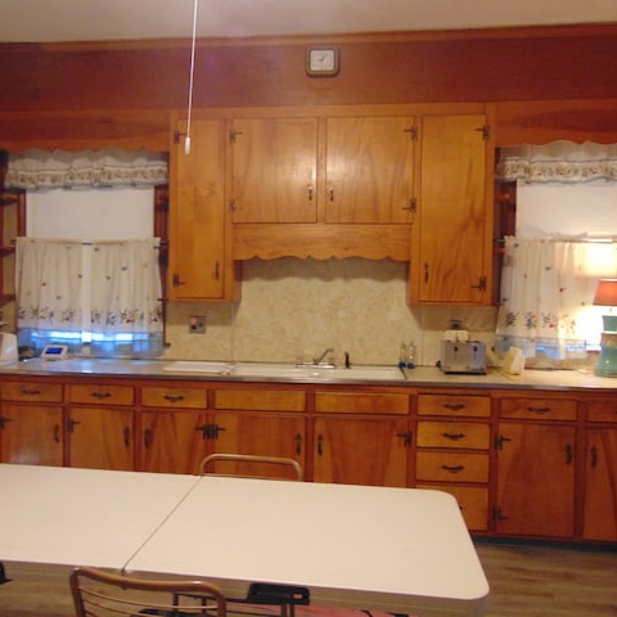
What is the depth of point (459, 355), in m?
3.070
